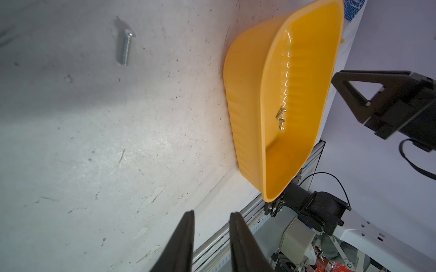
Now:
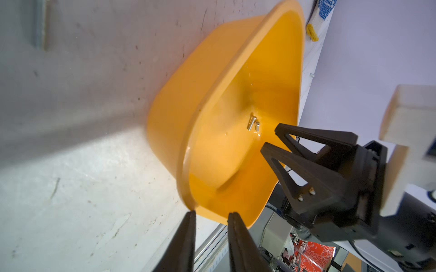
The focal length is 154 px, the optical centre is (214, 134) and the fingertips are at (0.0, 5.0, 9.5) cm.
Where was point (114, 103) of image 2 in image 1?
[160, 100]
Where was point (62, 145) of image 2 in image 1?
[128, 127]
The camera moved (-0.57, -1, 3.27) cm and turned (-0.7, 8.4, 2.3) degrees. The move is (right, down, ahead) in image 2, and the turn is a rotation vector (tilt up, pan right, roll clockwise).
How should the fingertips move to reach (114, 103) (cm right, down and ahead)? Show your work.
Same point in image 1: (160, 100)
Lens distortion: small
With the camera's turn undone = (160, 100) rotated by (0.7, -8.4, -2.3) degrees = (131, 98)
Parallax in x = 131 − 114 = 17 px
Pixels from centre = 131 − 214 = -83 px
Depth = (focal length × move right − pixels from centre × move ahead) ÷ parallax = (154 × (-0.57) − (-83) × 3.27) ÷ 17 = (-87.78 − (-271.41)) ÷ 17 = 183.63 ÷ 17 = 10.8 cm
Right of the camera ≈ -7.0 cm
Down from the camera ≈ -2.0 cm
From the fingertips = (right, down, depth) − fingertips = (-7.0, -2.0, 10.8) − (0.0, 5.0, 9.5) = (-7.0, -7.0, 1.3) cm
If I closed now, would that point be between the fingertips? no
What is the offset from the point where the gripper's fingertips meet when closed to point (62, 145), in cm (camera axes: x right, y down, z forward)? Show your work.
Same point in image 1: (128, 127)
Lens distortion: small
With the camera's turn undone = (128, 127) rotated by (0.7, -8.4, -2.3) degrees = (95, 129)
Parallax in x = 95 − 62 = 33 px
Pixels from centre = 95 − 214 = -119 px
Depth = (focal length × move right − pixels from centre × move ahead) ÷ parallax = (154 × (-0.57) − (-119) × 3.27) ÷ 33 = (-87.78 − (-389.13)) ÷ 33 = 301.35 ÷ 33 = 9.1 cm
Right of the camera = (x − centre x) × depth ÷ focal length = (62 − 214) × 9.1 ÷ 154 = -9.0 cm
Down from the camera = (y − centre y) × depth ÷ focal length = (145 − 134) × 9.1 ÷ 154 = 0.6 cm
From the fingertips = (right, down, depth) − fingertips = (-9.0, 0.6, 9.1) − (0.0, 5.0, 9.5) = (-9.0, -4.4, -0.4) cm
If I closed now, would that point be between the fingertips? no
